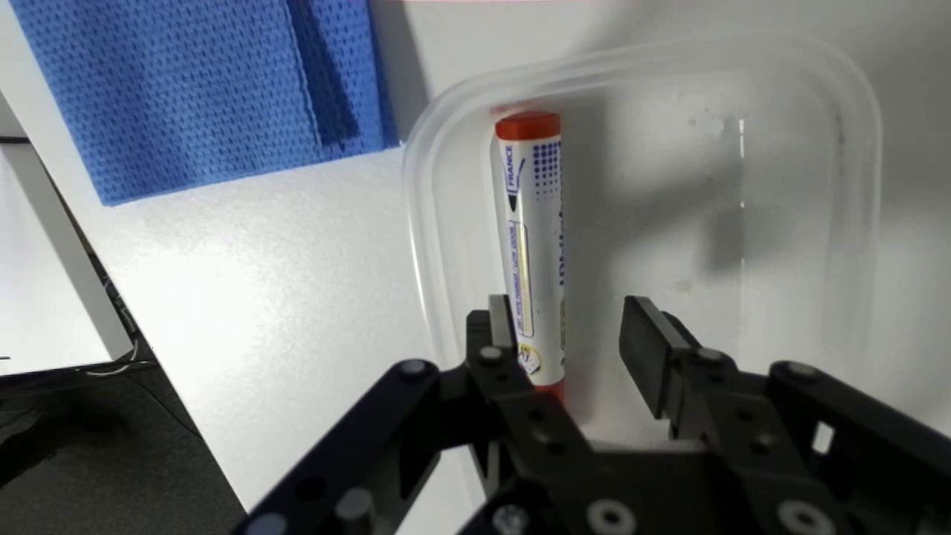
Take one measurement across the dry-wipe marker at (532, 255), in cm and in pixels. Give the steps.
Physical span ≈ 2.1 cm
Edges: (503, 256), (563, 254)
Apparent span = √((563 − 503)² + (256 − 254)²) = 60 px
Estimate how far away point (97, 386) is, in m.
1.54
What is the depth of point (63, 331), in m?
0.49
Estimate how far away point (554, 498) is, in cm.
8.0
